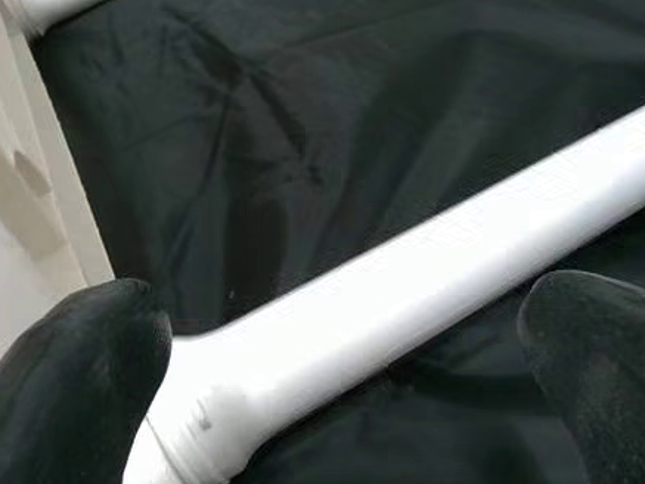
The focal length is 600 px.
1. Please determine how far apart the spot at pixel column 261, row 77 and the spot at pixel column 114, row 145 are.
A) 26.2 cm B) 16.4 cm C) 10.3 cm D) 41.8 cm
C) 10.3 cm
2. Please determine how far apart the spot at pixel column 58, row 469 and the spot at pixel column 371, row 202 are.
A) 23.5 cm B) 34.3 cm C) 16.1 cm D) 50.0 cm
A) 23.5 cm
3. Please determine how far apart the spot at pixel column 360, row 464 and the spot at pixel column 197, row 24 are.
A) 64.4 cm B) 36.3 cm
B) 36.3 cm
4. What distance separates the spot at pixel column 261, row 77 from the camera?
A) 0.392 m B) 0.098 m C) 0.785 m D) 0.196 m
A) 0.392 m
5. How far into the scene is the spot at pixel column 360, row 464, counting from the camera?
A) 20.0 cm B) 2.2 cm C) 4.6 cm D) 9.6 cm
A) 20.0 cm
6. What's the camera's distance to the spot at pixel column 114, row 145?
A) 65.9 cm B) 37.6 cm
B) 37.6 cm
